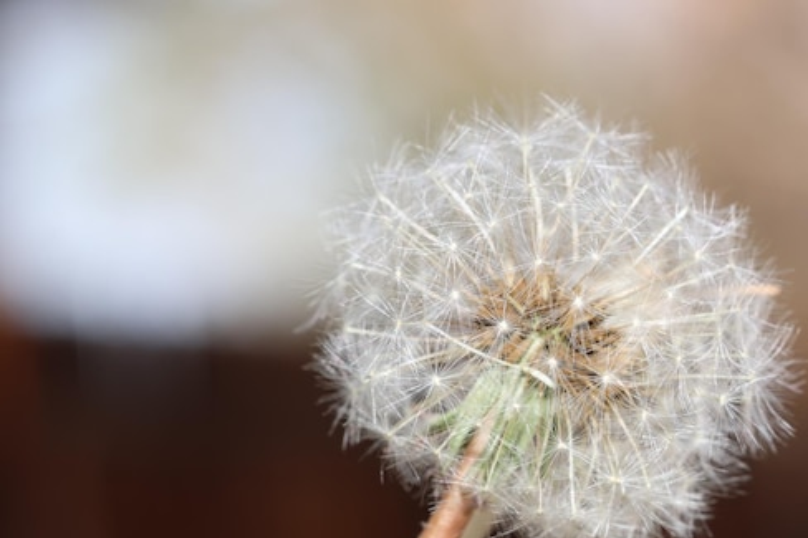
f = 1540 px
How wide do my fingers need to spread to hold the white dandelion puff (centimeters)? A rough figure will do. Just the number.

4

Let me know the depth of the white dandelion puff. Answer in centimeters. A rough figure will do. Just the number.

13

Say the depth of the seed cluster center. Answer in centimeters. A rough figure will do. Just the number.

13

